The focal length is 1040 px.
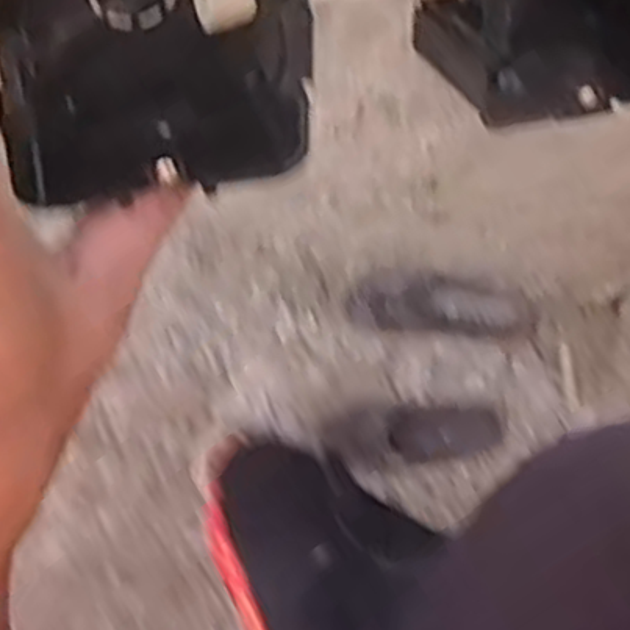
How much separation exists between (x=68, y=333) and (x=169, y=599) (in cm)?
130.5

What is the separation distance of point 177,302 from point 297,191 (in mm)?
237

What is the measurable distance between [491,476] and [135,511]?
1.638 ft

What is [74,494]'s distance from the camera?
1492mm

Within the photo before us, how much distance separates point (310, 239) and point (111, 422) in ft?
1.24

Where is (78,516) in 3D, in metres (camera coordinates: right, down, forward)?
(-0.326, 0.277, 1.491)

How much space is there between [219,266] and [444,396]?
1.212 feet

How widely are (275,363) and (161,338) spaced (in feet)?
0.55

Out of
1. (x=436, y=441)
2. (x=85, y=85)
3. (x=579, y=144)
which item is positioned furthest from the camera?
(x=436, y=441)

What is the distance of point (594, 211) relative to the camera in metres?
1.11

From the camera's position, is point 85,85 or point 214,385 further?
point 214,385

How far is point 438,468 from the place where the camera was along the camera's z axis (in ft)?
4.72

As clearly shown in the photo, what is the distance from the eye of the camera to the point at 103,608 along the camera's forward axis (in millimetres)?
1480

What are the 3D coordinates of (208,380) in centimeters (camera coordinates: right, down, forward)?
(-15.0, 9.1, 149.3)

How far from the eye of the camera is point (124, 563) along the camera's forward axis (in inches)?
58.65

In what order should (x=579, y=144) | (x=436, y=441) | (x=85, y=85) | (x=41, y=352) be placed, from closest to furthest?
1. (x=41, y=352)
2. (x=85, y=85)
3. (x=579, y=144)
4. (x=436, y=441)

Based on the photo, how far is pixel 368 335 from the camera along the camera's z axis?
1.47 metres

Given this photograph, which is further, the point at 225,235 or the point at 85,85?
the point at 225,235

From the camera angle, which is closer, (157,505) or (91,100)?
(91,100)

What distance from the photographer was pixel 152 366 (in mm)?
1500

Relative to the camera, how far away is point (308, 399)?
4.844ft

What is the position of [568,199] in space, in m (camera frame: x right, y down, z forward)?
(0.270, -0.123, 1.092)

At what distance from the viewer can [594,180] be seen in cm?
102.4
